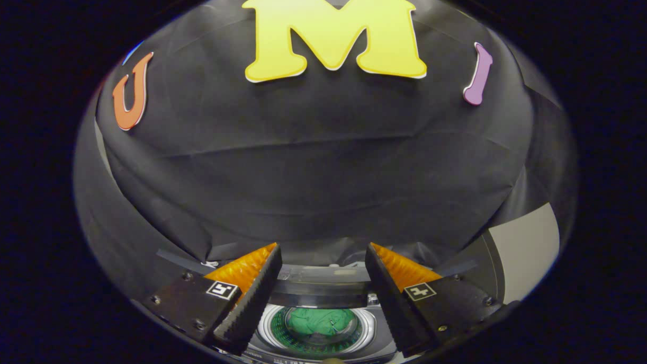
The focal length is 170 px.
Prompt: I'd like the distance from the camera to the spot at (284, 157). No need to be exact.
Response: 38 cm

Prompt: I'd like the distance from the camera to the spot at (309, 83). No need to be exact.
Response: 26 cm

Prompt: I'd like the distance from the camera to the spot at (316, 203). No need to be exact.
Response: 52 cm

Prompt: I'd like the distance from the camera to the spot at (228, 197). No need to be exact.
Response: 48 cm

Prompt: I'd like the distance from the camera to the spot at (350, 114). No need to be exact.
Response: 32 cm

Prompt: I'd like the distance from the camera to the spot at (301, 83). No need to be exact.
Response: 26 cm

